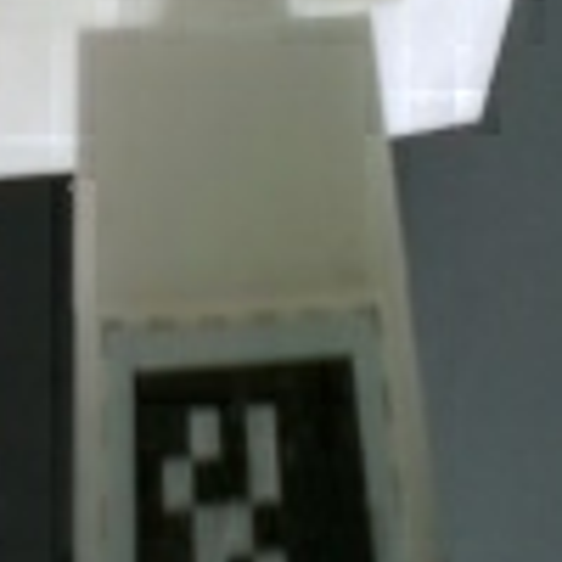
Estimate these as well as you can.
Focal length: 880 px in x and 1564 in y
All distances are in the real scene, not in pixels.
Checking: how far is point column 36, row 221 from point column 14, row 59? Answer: 2.4 in
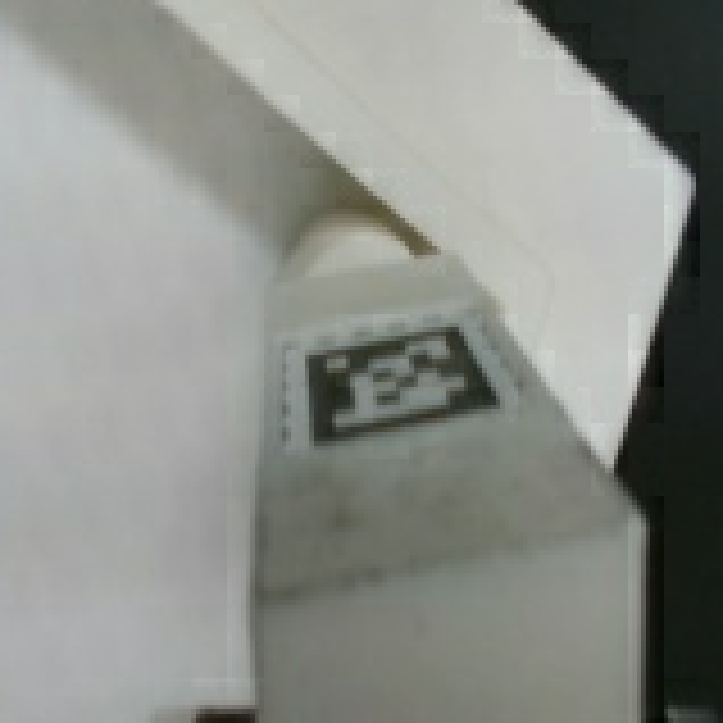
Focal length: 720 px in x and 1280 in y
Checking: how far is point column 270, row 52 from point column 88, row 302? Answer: 2.0 in
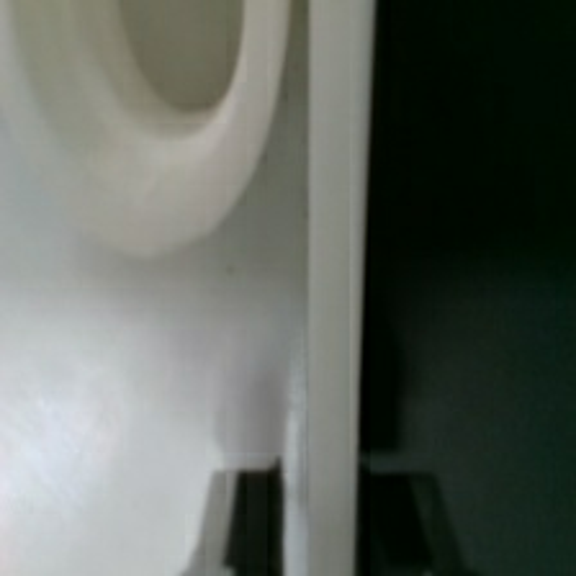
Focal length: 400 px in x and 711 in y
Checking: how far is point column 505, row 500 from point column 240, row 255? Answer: 2.9 in
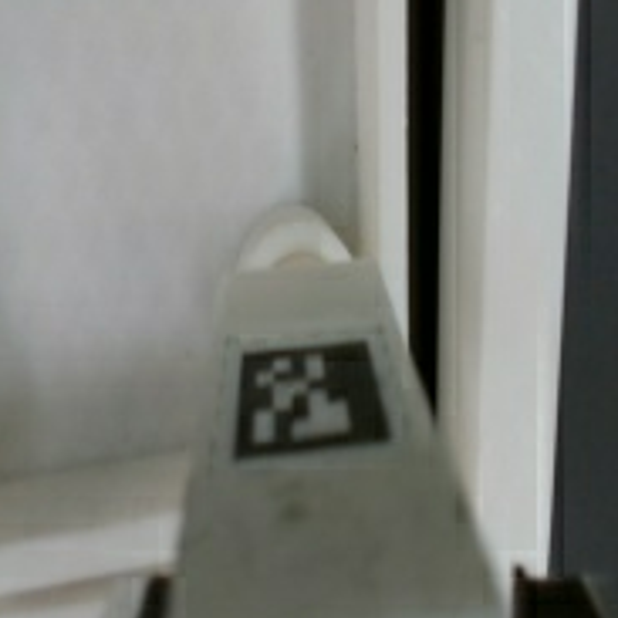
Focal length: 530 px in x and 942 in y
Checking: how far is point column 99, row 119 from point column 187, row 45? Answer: 1.0 in
